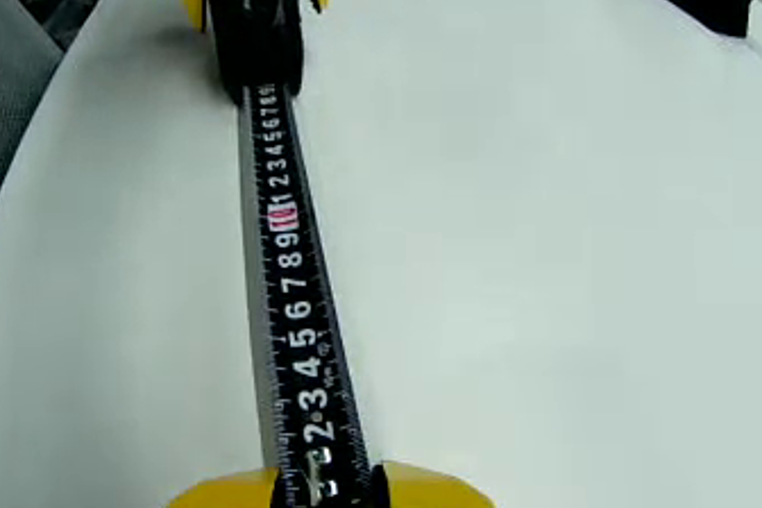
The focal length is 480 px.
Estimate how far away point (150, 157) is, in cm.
22.2
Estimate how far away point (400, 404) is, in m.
0.140
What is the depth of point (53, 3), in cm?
121.1
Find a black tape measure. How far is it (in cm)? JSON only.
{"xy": [305, 391], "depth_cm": 13.4}
